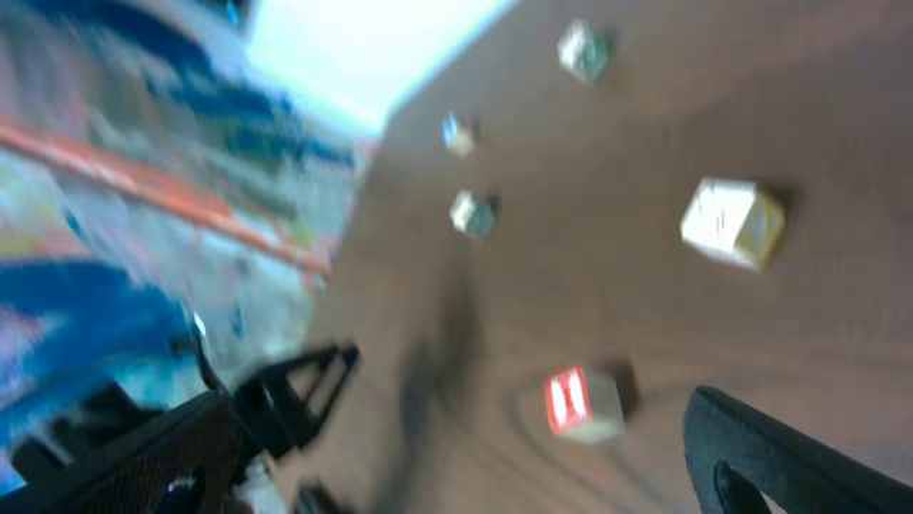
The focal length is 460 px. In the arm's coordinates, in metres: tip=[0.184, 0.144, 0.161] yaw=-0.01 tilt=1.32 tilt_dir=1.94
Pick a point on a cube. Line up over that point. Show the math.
Cube: at (733, 220)
Going straight down, the gripper lands: below the picture
Error right in the picture ~ 0.023 m
Error up in the picture ~ 0.119 m
Picture right, in the arm's axes = (cos(yaw), sin(yaw)) = (cos(-0.01), sin(-0.01)) = (1.000, -0.010)
Picture up, in the arm's axes = (-sin(yaw), cos(yaw)) = (0.010, 1.000)
Move = error right * picture right + error up * picture up = 0.023 * (1.000, -0.010) + 0.119 * (0.010, 1.000) = (0.024, 0.119) m
New position = tip + move = (0.184, 0.144) + (0.024, 0.119) = (0.208, 0.263) m
Length of the move = sqrt(0.024**2 + 0.119**2) = 0.121 m
Already lined up (within 0.02 m)? 0.121 >= 0.02, so no
